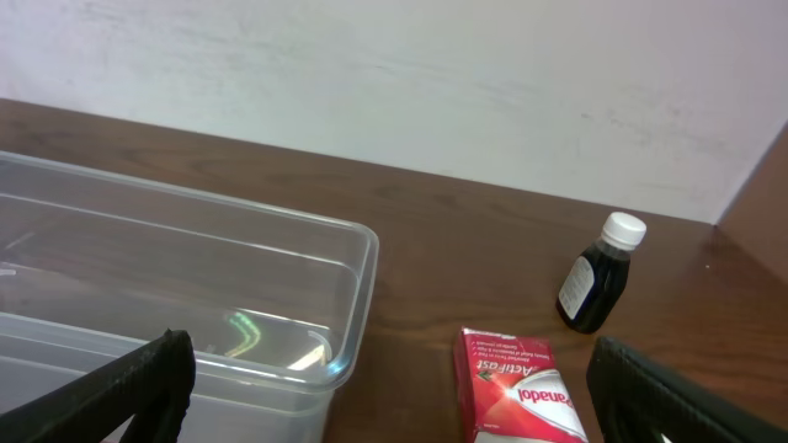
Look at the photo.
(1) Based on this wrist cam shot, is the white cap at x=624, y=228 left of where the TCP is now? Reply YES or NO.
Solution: NO
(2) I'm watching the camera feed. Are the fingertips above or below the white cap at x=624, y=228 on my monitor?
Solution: Below
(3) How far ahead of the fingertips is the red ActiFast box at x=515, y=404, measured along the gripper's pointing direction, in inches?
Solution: 4.2 inches
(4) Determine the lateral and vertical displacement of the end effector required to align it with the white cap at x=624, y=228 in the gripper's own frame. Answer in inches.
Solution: Right: 7.5 inches, down: 2.8 inches
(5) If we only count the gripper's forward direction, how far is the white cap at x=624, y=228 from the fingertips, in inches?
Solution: 8.8 inches
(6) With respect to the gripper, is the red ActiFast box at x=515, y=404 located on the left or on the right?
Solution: Right
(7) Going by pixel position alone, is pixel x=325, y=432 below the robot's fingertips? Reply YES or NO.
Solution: YES
